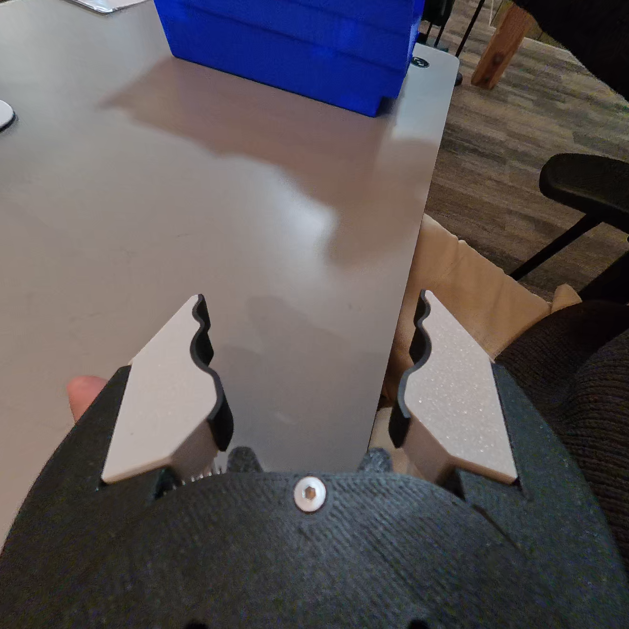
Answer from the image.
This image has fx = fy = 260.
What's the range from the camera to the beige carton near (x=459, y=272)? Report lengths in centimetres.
30.7

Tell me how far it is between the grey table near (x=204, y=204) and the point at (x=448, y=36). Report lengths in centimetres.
366.0

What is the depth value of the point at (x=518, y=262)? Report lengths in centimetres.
128.5

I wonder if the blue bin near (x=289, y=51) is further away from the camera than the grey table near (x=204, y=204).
Yes.

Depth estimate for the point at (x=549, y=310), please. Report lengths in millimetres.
299

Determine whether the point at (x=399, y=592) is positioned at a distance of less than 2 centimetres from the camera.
No.

